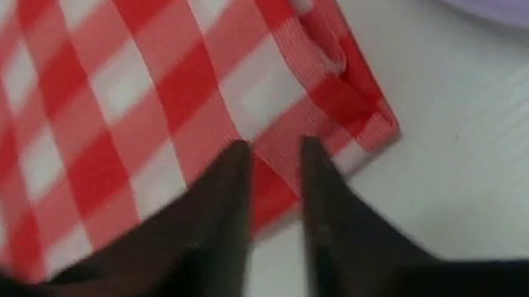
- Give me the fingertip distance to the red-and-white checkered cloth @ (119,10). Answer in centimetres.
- Approximately 19.1 cm
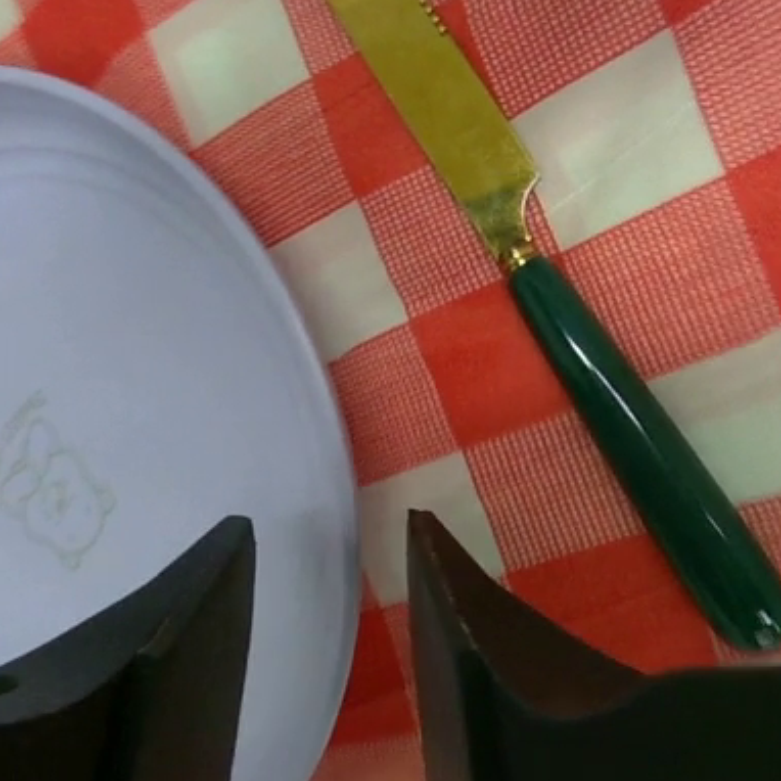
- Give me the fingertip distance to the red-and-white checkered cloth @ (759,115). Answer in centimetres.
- Approximately 10.2 cm
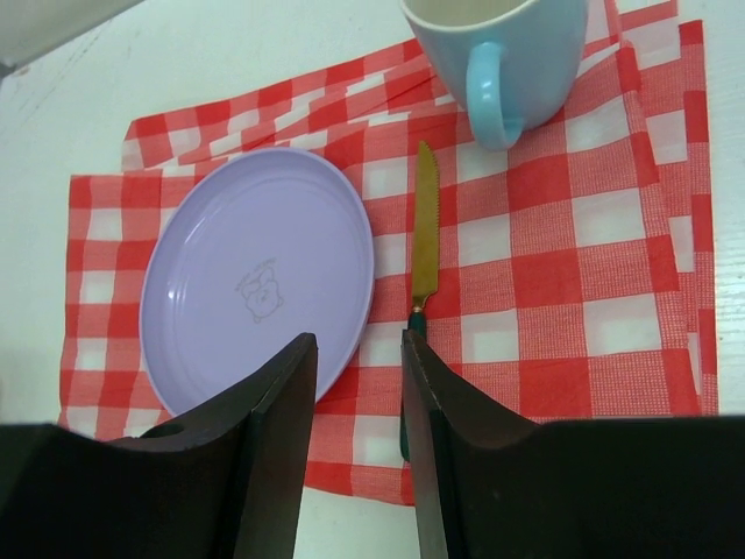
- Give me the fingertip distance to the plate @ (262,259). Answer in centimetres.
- Approximately 20.1 cm
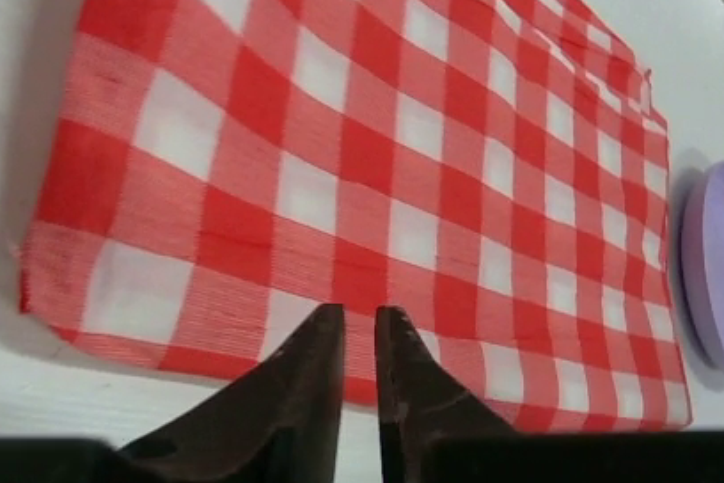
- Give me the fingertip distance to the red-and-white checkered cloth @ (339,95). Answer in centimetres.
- Approximately 16.6 cm
